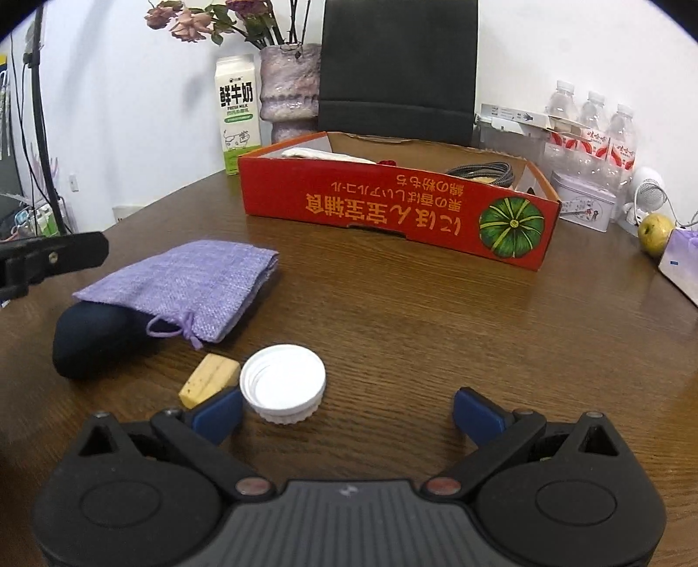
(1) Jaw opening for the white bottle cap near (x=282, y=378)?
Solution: 4.1 cm
